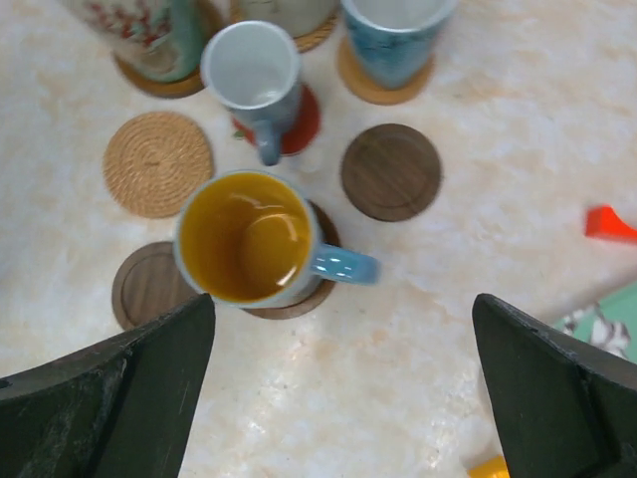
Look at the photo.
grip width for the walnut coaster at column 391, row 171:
9 cm
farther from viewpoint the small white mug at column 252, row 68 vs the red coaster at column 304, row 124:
the red coaster
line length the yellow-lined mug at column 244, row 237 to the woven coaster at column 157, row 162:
11 cm
